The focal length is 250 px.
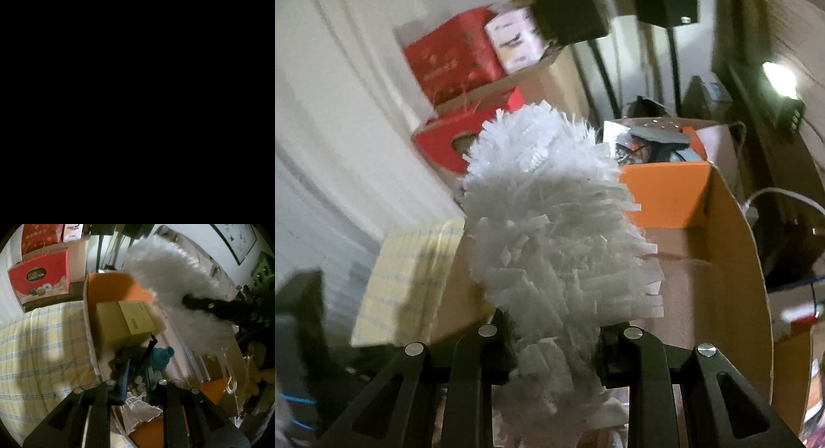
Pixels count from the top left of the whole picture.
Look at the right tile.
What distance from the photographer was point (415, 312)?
1.059 ft

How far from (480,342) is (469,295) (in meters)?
0.17

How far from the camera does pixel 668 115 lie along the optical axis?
0.69 metres

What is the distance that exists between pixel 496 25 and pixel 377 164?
17.18 inches

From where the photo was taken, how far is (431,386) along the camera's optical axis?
0.06 metres

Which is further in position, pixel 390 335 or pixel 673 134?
pixel 673 134

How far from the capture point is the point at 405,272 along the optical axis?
378mm

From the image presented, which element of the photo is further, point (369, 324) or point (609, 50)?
point (609, 50)

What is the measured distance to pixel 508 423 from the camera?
0.222ft

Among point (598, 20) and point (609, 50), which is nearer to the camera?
point (598, 20)

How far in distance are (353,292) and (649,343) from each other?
752 millimetres

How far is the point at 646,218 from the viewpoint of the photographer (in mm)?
256

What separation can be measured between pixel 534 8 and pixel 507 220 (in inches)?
28.08

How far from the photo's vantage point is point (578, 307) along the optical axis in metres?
0.07

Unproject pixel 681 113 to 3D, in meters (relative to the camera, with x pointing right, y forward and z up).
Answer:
(0.479, 0.745, 0.403)

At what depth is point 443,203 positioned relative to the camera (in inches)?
25.46

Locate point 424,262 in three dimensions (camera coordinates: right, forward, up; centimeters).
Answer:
(-21.2, 37.4, -6.5)
